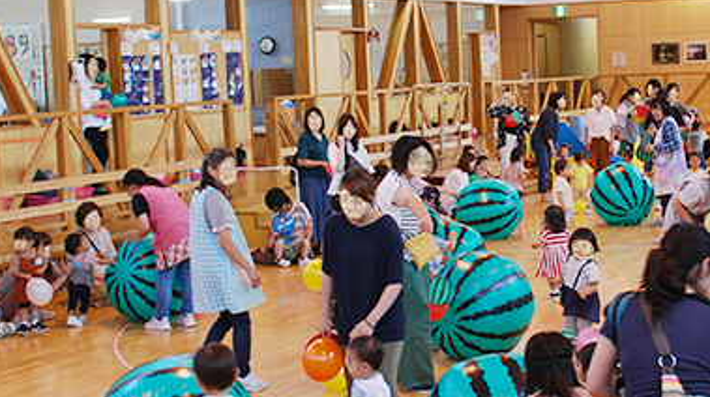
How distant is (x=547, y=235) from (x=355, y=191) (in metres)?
4.03

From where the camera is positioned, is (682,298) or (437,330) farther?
(437,330)

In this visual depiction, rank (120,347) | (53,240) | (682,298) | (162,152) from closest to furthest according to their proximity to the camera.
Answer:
(682,298) < (120,347) < (53,240) < (162,152)

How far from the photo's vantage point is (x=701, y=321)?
399 cm

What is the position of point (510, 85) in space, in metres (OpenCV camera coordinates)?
(3.11, -2.26, 25.48)

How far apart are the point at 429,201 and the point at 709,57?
14.6 meters

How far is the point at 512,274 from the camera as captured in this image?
893 centimetres

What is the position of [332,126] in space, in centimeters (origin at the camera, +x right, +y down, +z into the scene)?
(-34, -112, 2018)

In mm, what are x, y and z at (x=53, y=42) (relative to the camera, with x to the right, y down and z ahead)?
(-3548, -1841, 15629)

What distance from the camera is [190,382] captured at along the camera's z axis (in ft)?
20.5

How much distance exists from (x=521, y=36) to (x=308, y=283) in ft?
57.2

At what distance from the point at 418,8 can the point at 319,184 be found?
971 centimetres

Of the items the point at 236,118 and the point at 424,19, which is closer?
the point at 236,118

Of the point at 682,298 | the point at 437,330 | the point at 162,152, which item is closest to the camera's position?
the point at 682,298

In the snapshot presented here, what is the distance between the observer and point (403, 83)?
76.9ft

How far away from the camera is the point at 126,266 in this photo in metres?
11.6

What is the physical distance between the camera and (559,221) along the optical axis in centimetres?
1008

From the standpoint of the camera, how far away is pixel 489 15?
2730 centimetres

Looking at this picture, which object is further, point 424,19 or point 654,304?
point 424,19

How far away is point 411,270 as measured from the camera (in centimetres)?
795

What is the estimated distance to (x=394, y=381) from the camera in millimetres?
6835

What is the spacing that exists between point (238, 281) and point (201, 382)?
2.91 m

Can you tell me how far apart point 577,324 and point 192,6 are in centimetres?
1638
